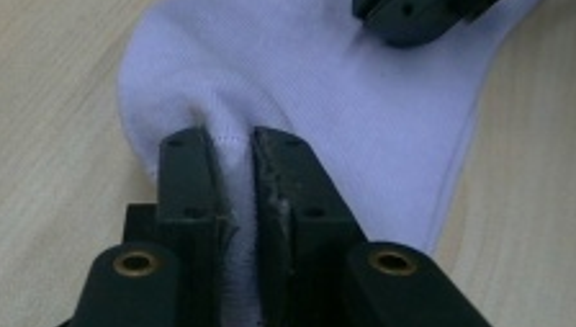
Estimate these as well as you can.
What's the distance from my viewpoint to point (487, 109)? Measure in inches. Around 6.5 inches
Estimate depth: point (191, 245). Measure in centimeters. Around 7.5 centimeters
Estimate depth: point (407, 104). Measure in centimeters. Around 14.8 centimeters
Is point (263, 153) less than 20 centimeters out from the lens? Yes
